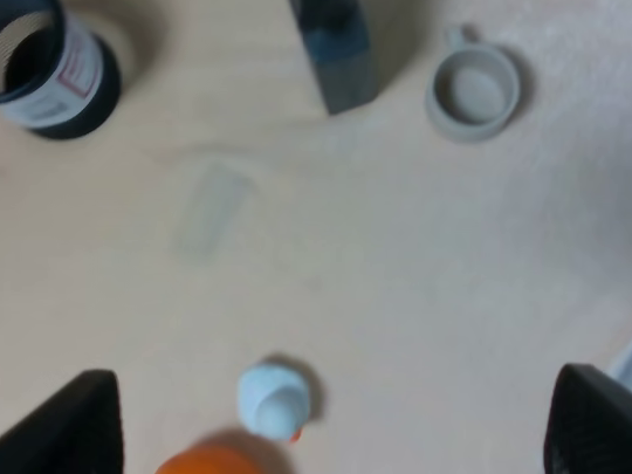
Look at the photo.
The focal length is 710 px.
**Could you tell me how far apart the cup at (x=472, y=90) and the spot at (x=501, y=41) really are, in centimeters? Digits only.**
3.8

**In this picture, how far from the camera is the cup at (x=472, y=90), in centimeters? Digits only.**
47.0

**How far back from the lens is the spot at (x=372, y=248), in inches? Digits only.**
18.3

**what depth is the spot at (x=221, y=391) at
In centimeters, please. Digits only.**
46.4

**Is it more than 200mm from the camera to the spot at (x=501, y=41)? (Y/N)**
Y

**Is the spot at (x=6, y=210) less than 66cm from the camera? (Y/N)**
Y

